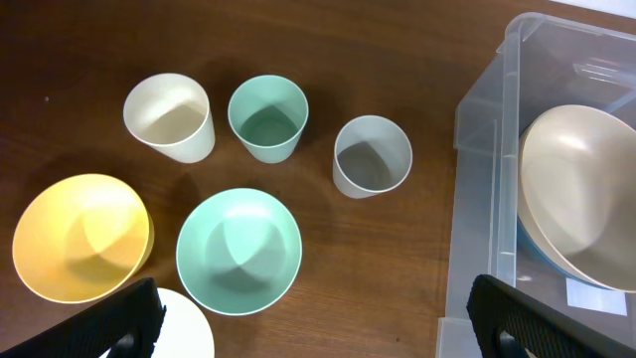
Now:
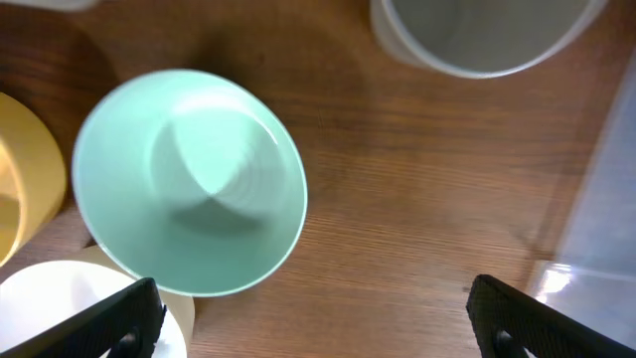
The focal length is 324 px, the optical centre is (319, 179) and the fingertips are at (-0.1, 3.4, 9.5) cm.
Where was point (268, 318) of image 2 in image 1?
out of view
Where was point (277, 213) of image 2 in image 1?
[278, 278]
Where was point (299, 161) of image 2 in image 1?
[300, 241]
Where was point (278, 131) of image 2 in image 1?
[287, 223]
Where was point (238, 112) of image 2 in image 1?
[262, 217]
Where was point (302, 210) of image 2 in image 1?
[294, 274]
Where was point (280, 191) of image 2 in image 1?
[281, 264]
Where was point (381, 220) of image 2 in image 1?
[340, 286]
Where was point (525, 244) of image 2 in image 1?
[428, 305]
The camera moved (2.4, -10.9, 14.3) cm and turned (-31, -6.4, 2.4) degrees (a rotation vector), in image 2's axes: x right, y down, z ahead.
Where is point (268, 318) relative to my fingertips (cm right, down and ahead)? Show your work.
Match in image 1: out of view, so can't triangulate
Estimated depth ≈ 24.0 cm
Right of the camera = (x - centre x) × depth / focal length = (268 - 319) × 24.0 / 324 = -3.8 cm
Down from the camera = (y - centre y) × depth / focal length = (318 - 179) × 24.0 / 324 = 10.3 cm
Offset = (right, down, depth) - fingertips = (-3.8, 10.3, 24.0) - (-0.1, 3.4, 9.5) = (-3.7, 6.9, 14.5) cm
Between the fingers? no
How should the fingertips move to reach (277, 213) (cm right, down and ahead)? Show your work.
Match in image 1: (278, 278)
Lens distortion: small
Corrected for the turn = (278, 278) rotated by (31, 6.4, -2.4) degrees = (316, 99)
Parallax in y = 99 - 213 = -114 px
Pixels from centre = 99 - 179 = -80 px
Depth = (focal length × move down - pixels from centre × move ahead) / parallax = (324 × (-10.9) - (-80) × 14.3) / (-114) = (-3531.6 - (-1144)) / (-114) = -2387.6 / (-114) = 20.9 cm
Right of the camera = (x - centre x) × depth / focal length = (277 - 319) × 20.9 / 324 = -2.7 cm
Down from the camera = (y - centre y) × depth / focal length = (213 - 179) × 20.9 / 324 = 2.2 cm
Offset = (right, down, depth) - fingertips = (-2.7, 2.2, 20.9) - (-0.1, 3.4, 9.5) = (-2.6, -1.2, 11.4) cm
Between the fingers? no
